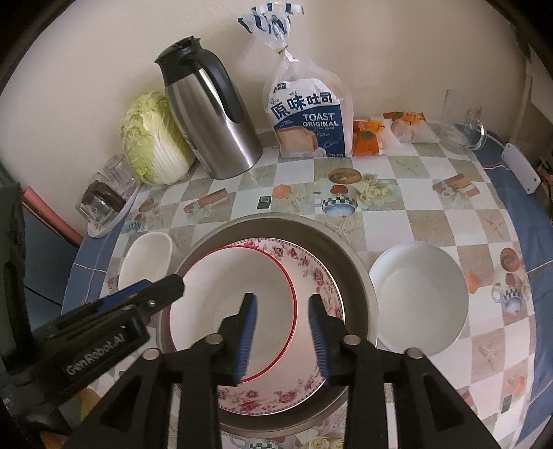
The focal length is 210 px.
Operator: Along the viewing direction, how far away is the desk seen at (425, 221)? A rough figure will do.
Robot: approx. 24 cm
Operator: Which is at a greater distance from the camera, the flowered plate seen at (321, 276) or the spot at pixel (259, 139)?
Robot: the spot at pixel (259, 139)
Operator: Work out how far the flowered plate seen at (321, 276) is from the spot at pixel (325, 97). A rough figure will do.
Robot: approx. 24 cm
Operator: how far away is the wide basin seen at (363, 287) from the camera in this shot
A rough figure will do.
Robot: approx. 17 cm
